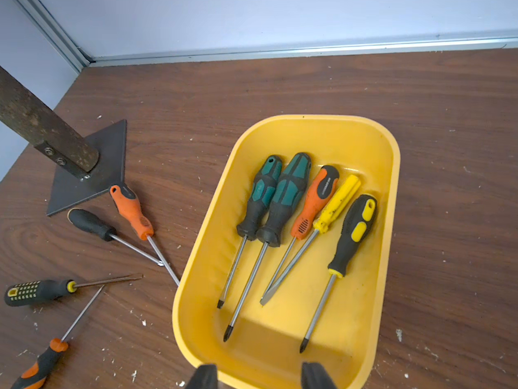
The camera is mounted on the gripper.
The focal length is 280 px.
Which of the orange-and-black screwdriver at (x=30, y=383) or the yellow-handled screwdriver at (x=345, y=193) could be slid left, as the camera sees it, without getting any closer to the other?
the orange-and-black screwdriver
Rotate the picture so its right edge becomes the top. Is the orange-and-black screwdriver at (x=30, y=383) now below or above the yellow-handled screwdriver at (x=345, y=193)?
below
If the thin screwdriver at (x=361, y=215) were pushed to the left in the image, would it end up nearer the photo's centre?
yes
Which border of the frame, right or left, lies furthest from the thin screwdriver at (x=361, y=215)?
left
